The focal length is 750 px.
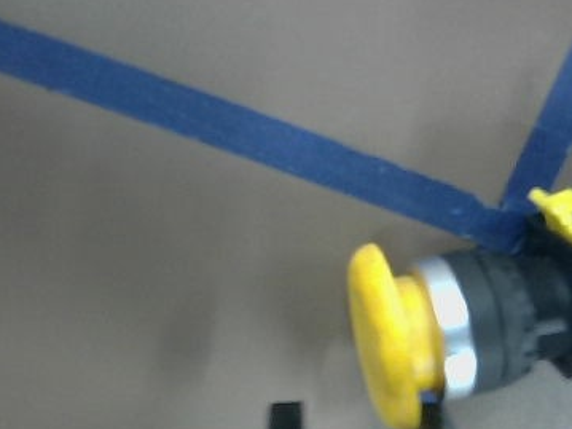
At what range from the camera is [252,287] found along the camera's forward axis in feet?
0.56

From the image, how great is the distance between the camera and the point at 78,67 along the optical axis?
0.512ft

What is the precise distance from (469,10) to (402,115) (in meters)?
0.03

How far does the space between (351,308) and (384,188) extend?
0.03 m

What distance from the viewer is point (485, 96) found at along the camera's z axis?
0.16 metres

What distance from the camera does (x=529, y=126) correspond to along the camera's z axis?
6.43 inches

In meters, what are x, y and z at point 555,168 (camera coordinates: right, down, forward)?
(0.060, -0.010, 0.166)

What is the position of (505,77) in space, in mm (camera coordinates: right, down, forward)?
(47, -29, 160)

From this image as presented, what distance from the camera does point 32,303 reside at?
0.17 m

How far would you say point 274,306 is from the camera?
172 millimetres

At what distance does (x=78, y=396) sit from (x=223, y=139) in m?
0.07

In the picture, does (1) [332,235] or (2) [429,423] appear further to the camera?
(1) [332,235]

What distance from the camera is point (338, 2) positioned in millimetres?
155

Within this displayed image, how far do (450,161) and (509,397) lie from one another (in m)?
0.06

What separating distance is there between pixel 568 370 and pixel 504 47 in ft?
0.23

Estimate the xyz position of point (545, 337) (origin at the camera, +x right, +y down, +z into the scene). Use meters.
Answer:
(0.049, 0.023, 0.139)

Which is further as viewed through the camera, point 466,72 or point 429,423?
point 466,72

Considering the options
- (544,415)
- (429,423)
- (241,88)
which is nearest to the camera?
(429,423)

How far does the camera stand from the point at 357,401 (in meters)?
0.18

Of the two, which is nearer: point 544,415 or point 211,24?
point 211,24

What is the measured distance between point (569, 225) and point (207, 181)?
7.5cm

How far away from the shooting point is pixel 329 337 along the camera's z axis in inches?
6.87

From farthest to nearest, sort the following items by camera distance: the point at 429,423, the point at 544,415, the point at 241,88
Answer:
the point at 544,415 > the point at 241,88 > the point at 429,423
